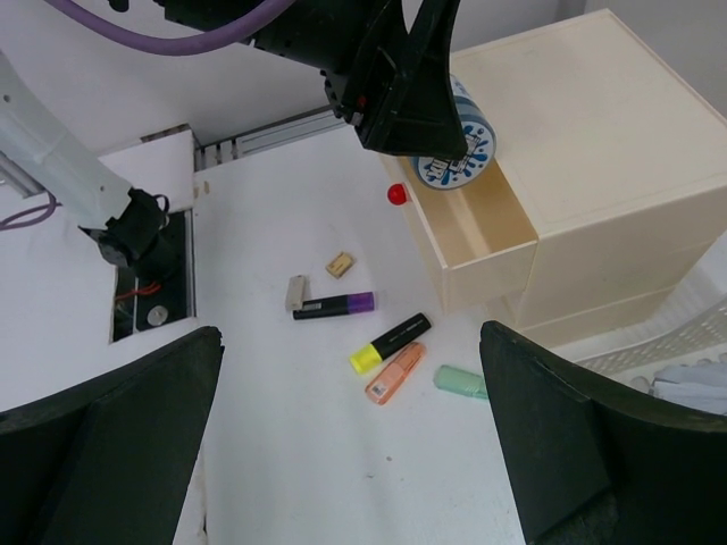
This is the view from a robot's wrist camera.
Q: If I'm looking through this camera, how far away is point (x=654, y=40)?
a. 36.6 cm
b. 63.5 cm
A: b
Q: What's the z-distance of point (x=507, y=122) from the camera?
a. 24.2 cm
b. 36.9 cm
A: b
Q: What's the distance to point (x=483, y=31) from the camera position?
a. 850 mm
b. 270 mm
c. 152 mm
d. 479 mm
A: a
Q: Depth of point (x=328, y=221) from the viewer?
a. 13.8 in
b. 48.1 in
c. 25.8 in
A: c
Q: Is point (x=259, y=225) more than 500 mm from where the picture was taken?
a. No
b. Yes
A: b
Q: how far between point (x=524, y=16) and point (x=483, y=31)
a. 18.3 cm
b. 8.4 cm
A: b
